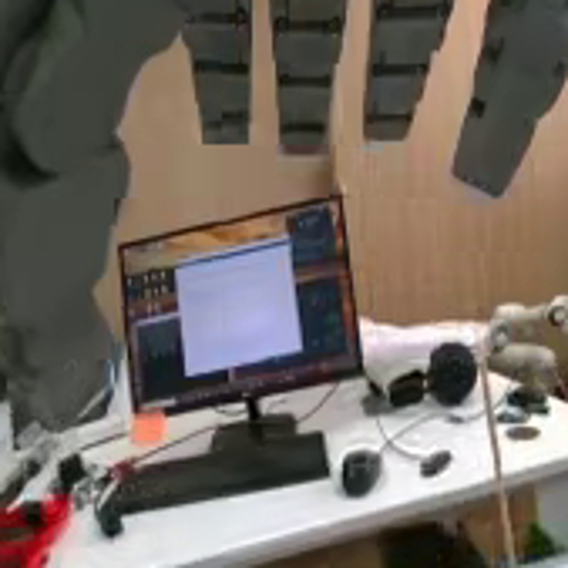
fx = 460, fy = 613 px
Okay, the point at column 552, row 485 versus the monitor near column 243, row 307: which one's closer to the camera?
the point at column 552, row 485

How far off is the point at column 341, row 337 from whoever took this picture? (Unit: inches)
41.1 inches

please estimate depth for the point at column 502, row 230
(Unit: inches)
107.6 inches

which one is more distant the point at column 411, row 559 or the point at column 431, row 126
the point at column 431, row 126

